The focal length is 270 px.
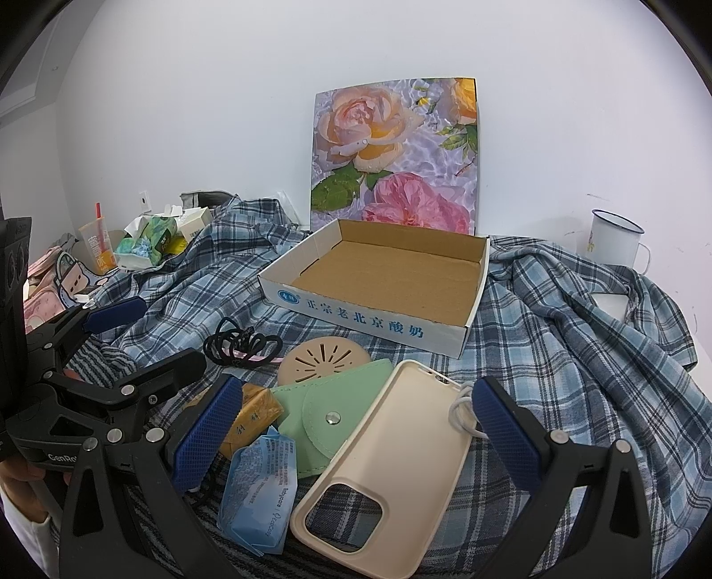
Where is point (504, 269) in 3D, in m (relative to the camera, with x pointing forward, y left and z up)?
(0.325, -0.199, 0.037)

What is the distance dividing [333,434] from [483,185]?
1.558ft

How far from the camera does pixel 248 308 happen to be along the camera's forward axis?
0.317 m

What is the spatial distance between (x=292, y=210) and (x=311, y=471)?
1.845ft

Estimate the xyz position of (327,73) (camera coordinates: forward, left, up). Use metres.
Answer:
(0.406, 0.055, 0.443)

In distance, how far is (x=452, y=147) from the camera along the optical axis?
35.5cm

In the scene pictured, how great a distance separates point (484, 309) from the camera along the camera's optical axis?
0.281m

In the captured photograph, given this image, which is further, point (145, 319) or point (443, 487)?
point (145, 319)

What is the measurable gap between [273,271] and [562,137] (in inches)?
21.25

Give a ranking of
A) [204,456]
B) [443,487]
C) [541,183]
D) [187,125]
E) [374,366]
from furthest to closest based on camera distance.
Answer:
[187,125] > [541,183] > [374,366] > [443,487] > [204,456]

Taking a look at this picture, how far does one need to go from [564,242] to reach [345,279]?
0.439m

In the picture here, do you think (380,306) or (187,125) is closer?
(380,306)

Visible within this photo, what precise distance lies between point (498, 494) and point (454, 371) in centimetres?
11.4

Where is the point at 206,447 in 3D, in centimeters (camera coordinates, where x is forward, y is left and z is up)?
(7.1, 4.9, -5.0)

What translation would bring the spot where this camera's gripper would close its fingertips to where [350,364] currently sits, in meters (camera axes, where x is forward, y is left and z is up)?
(0.087, 0.005, -0.018)

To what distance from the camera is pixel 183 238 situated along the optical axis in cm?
49.6

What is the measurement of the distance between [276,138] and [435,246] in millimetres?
430

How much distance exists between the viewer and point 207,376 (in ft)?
0.746

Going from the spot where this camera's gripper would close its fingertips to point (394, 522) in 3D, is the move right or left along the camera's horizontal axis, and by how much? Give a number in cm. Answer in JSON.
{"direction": "right", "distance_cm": 2.0}

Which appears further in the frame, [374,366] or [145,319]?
[145,319]

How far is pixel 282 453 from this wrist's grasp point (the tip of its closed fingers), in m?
0.065

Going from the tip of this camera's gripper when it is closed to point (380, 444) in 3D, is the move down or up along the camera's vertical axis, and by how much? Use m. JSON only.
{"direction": "down", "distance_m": 0.053}

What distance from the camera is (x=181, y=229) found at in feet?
1.574

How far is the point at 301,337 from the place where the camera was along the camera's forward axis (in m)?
0.279

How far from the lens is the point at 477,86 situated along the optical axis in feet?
1.110

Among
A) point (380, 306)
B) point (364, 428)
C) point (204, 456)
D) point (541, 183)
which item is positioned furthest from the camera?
point (541, 183)

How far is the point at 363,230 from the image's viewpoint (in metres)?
0.414
